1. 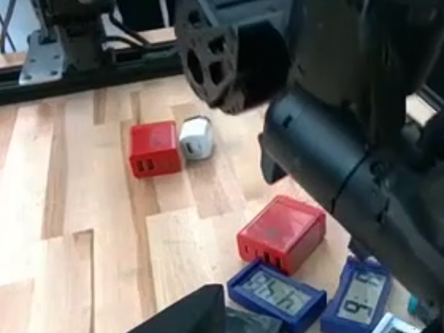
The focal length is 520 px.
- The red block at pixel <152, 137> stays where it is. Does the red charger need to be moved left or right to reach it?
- Left
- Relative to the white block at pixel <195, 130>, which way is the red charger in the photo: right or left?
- Right
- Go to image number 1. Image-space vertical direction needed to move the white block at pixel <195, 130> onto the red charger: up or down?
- Down
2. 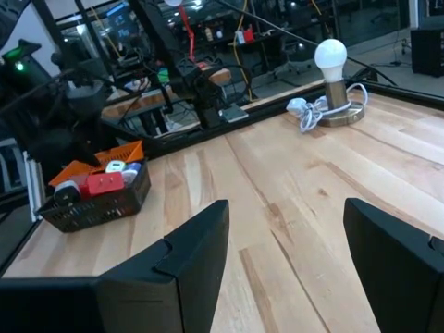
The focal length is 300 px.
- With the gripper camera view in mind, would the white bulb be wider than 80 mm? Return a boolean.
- False
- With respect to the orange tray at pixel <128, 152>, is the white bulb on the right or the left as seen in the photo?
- Right
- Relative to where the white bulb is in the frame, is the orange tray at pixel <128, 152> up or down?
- Down
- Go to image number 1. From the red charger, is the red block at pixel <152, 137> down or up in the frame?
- Up
